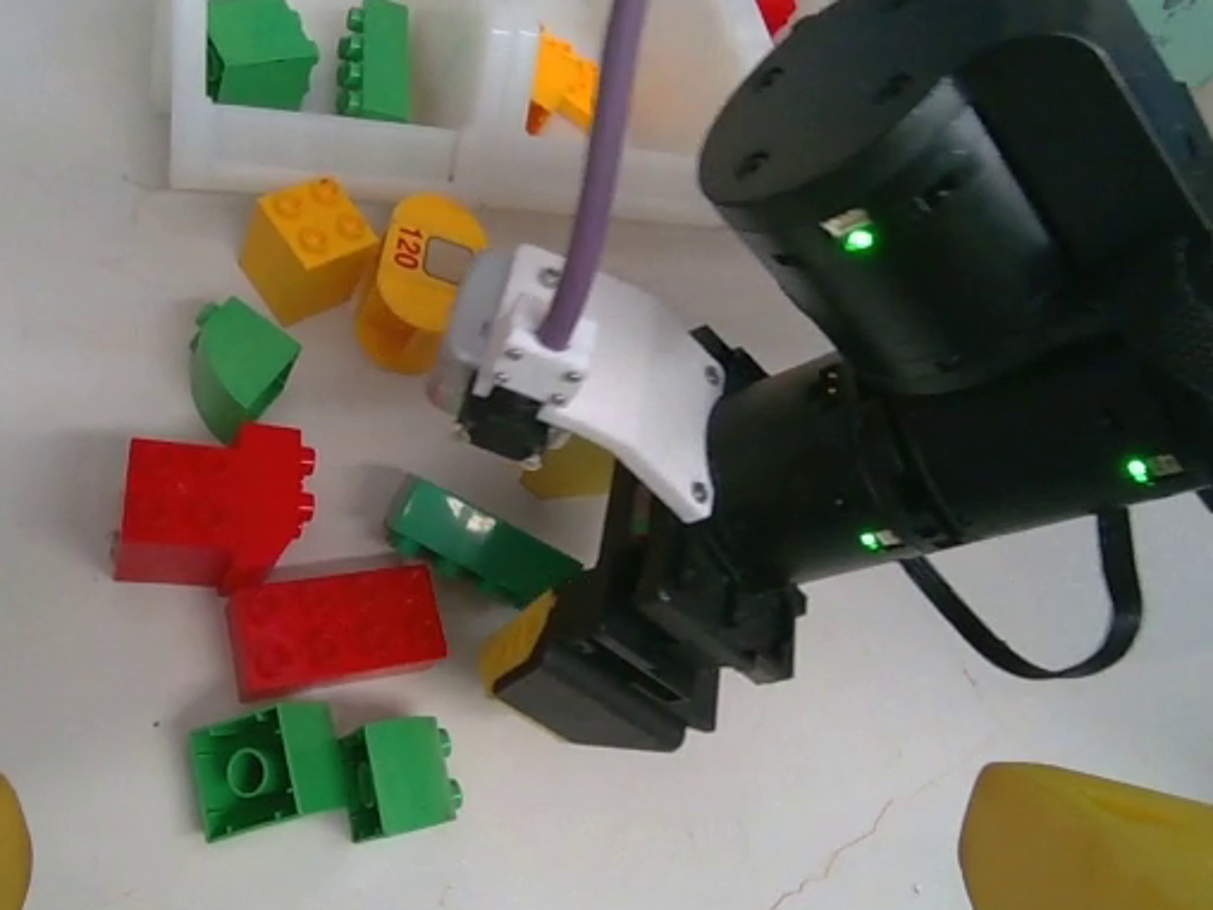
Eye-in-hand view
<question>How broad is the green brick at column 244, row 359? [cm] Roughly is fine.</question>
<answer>3 centimetres</answer>
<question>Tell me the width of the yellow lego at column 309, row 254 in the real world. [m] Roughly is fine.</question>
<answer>0.05 metres</answer>
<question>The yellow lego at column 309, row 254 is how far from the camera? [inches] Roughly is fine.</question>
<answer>12 inches</answer>
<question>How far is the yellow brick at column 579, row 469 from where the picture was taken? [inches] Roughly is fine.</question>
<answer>13 inches</answer>
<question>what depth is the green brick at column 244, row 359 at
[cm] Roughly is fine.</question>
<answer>30 centimetres</answer>
